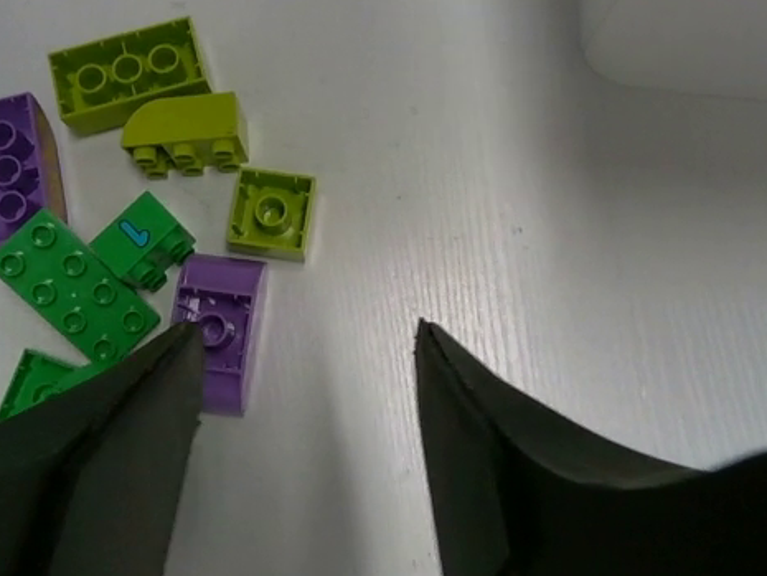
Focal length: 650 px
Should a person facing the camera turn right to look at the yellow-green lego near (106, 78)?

yes

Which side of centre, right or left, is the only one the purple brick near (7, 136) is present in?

left

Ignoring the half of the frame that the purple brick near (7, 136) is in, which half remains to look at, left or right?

right

